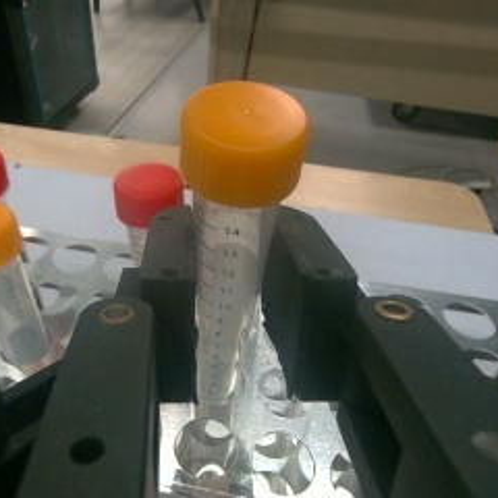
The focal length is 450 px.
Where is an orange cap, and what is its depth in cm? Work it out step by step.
Position in the image: (243, 119)
Endpoints: (180, 141), (307, 147)
Size in pixels = sqrt((307 - 180)**2 + (147 - 141)**2) = 127 px
Real size ~ 1.8 cm
Depth = focal length * real size / size in pixels = 450 * 1.8 / 127 = 6.4 cm
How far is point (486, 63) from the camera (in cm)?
122.2
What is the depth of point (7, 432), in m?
0.06
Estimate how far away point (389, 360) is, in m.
0.06
